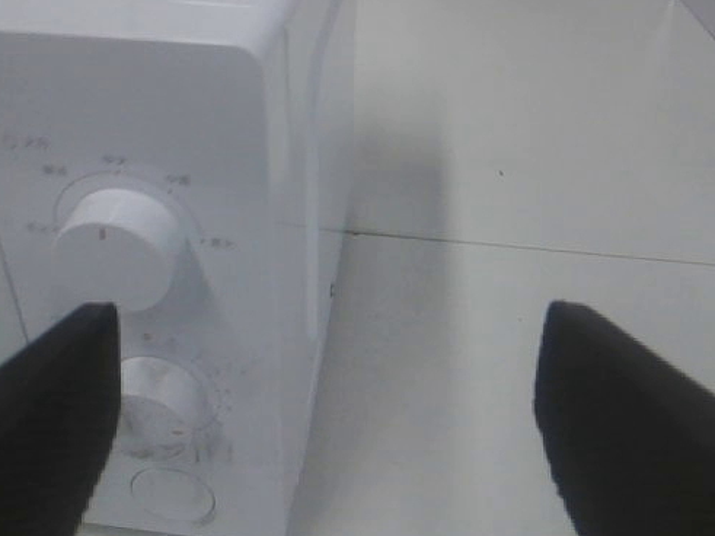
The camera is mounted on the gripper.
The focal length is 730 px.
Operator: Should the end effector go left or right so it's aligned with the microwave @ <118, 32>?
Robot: left
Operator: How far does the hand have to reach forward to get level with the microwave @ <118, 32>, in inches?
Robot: 4.0
